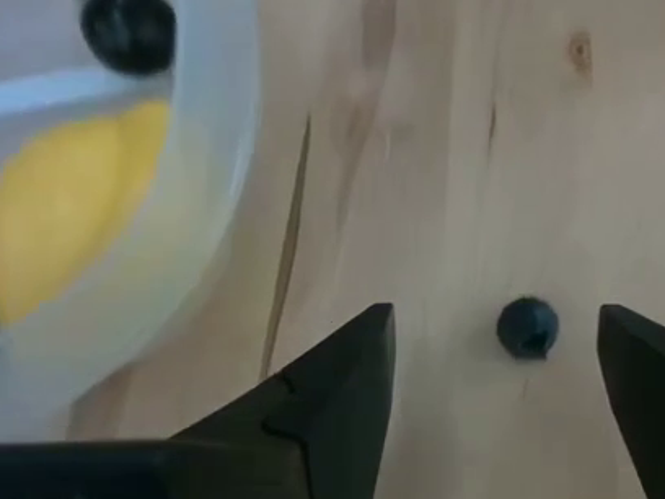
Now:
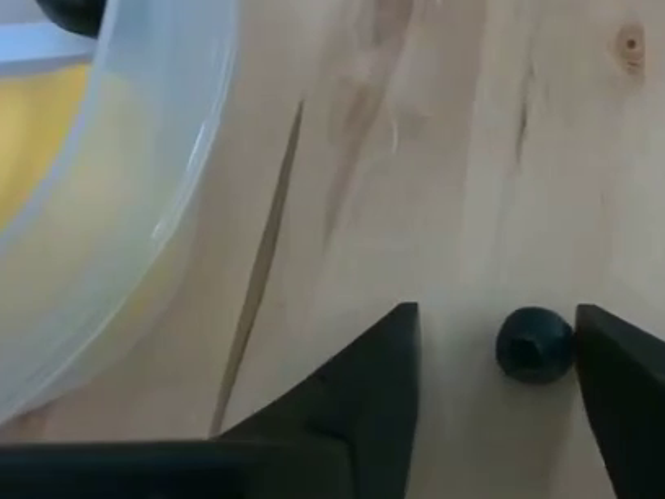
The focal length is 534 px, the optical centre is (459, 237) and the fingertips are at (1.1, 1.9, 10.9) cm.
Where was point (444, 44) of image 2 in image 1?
[423, 61]
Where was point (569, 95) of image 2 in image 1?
[530, 97]
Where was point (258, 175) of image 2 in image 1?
[278, 180]
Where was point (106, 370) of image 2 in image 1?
[169, 345]
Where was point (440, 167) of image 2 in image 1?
[425, 168]
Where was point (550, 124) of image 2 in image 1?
[515, 121]
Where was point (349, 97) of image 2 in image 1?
[348, 112]
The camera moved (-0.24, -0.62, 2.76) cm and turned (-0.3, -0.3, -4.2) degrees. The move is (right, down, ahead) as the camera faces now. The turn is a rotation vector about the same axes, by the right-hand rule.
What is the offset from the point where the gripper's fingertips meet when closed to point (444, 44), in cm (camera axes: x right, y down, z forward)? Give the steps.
In image 1: (423, 61)
Lens distortion: small
With the camera's turn undone = (423, 61) rotated by (0.3, 0.3, 4.2) degrees = (439, 56)
Parallax in y = 56 - 44 = 12 px
Pixels from centre = 56 - 237 = -181 px
Depth = (focal length * move down - pixels from centre * move ahead) / parallax = (534 * (-0.62) - (-181) * 2.76) / 12 = (-331.08 - (-499.56)) / 12 = 168.48 / 12 = 14.0 cm
Right of the camera = (x - centre x) * depth / focal length = (444 - 459) * 14.0 / 534 = -0.4 cm
Down from the camera = (y - centre y) * depth / focal length = (44 - 237) * 14.0 / 534 = -5.1 cm
From the fingertips = (right, down, depth) - fingertips = (-0.4, -5.1, 14.0) - (1.1, 1.9, 10.9) = (-1.5, -7.0, 3.1) cm
Is that point where the fingertips would close? no
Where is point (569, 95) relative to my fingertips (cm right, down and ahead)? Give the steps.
In image 1: (530, 97)
Lens distortion: small
With the camera's turn undone = (530, 97) rotated by (0.3, 0.3, 4.2) degrees = (543, 100)
Parallax in x = 543 - 569 = -26 px
Pixels from centre = 543 - 459 = 84 px
Depth = (focal length * move right - pixels from centre * move ahead) / parallax = (534 * (-0.24) - 84 * 2.76) / (-26) = (-128.16 - 231.84) / (-26) = -360 / (-26) = 13.8 cm
Right of the camera = (x - centre x) * depth / focal length = (569 - 459) * 13.8 / 534 = 2.8 cm
Down from the camera = (y - centre y) * depth / focal length = (95 - 237) * 13.8 / 534 = -3.7 cm
From the fingertips = (right, down, depth) - fingertips = (2.8, -3.7, 13.8) - (1.1, 1.9, 10.9) = (1.7, -5.6, 2.9) cm
Is that point where the fingertips would close? no
